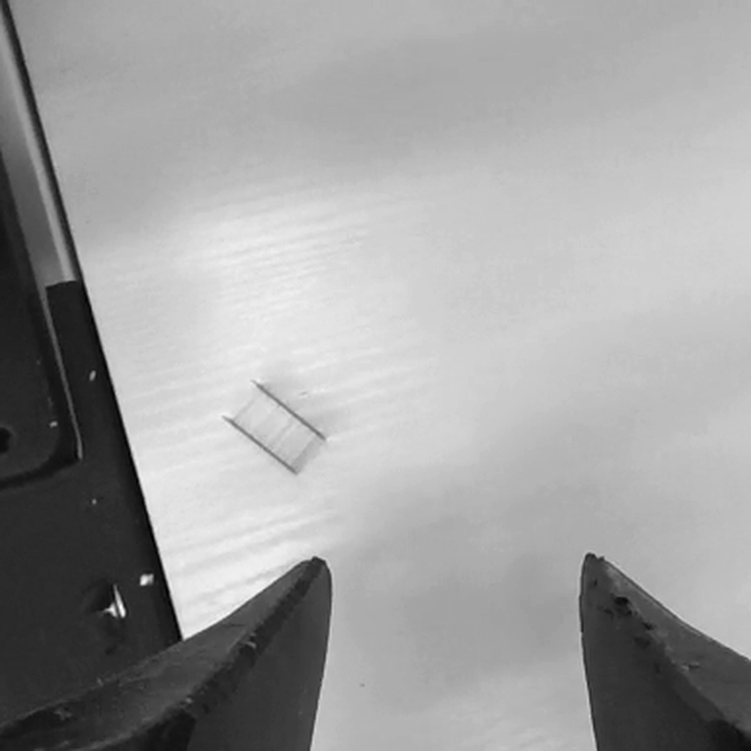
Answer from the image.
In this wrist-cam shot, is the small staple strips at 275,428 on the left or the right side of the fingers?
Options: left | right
left
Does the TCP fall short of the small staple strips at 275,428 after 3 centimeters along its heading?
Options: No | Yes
Yes
